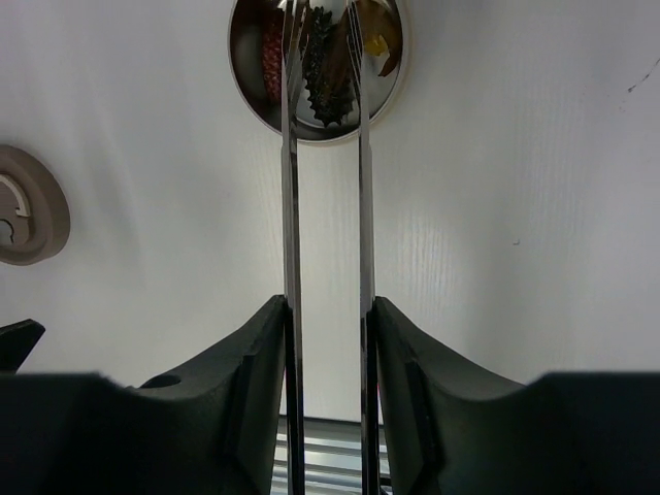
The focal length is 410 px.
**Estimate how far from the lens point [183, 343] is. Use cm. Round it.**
approx. 41 centimeters

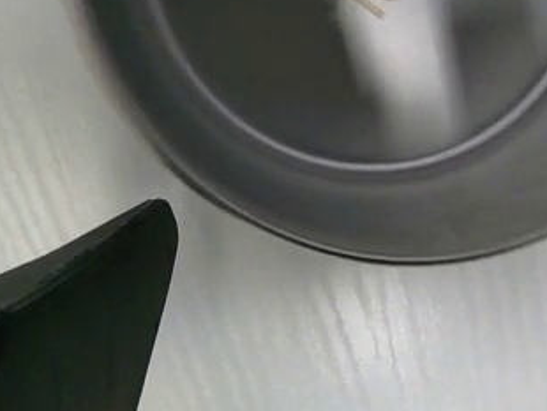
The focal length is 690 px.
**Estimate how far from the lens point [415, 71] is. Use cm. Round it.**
approx. 15 centimeters

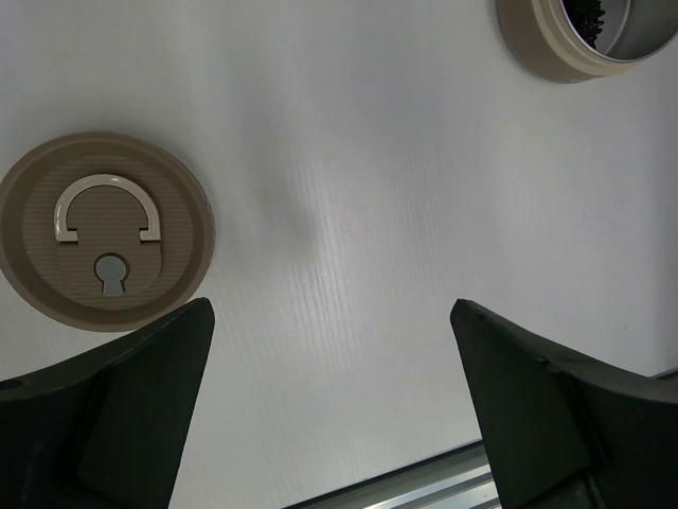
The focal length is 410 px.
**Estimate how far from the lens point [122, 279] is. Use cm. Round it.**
approx. 24 centimeters

